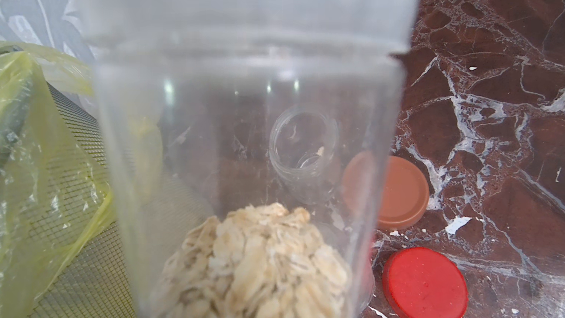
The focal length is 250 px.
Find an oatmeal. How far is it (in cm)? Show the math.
Position in the image: (257, 283)
Opposite edges: (155, 292), (348, 292)
Size in pixels = 348 - 155 = 193 px
True size ≈ 4.7 cm
Depth = focal length × true size / size in pixels = 250 × 4.7 / 193 = 6.1 cm
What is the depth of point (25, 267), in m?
0.130
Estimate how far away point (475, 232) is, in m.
0.262
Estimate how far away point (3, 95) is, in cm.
13.7
